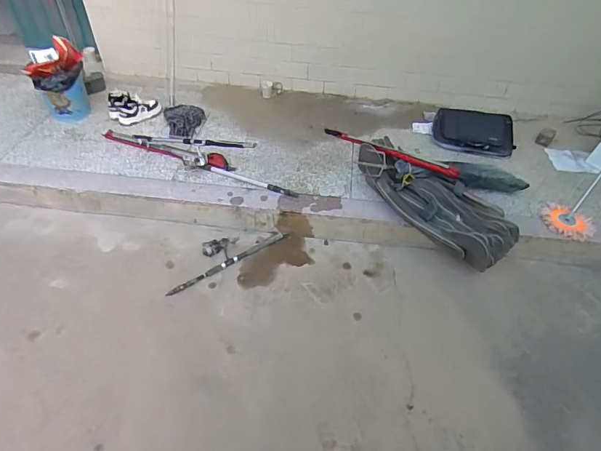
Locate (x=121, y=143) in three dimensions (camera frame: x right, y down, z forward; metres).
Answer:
(-0.868, -0.399, 2.051)

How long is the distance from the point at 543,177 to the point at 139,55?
7.736ft

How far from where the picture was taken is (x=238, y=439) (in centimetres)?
127.3

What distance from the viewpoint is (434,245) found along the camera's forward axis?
68.37 inches

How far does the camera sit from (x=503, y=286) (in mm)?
1671

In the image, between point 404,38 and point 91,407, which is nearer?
point 91,407

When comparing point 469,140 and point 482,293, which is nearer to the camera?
point 482,293

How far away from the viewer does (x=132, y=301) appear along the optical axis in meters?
1.635

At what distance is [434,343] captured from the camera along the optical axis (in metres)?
1.467

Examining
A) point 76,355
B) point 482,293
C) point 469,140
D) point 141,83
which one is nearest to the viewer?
point 76,355

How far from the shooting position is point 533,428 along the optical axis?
1236mm

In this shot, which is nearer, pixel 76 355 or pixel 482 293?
pixel 76 355

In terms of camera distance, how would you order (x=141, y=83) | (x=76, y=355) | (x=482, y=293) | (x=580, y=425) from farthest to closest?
(x=141, y=83) → (x=482, y=293) → (x=76, y=355) → (x=580, y=425)

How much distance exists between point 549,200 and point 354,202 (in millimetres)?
882

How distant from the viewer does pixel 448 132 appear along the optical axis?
2.144m

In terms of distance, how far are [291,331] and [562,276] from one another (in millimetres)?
1116

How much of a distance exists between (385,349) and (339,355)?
169mm

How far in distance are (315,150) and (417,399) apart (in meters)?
1.254

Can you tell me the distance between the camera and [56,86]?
2071 millimetres

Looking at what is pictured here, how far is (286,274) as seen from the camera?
171.3 cm

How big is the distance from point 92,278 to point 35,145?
820 mm

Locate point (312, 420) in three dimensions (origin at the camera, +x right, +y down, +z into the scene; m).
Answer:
(0.040, 0.628, 1.322)

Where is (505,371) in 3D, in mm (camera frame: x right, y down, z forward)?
(726, 515, 1416)
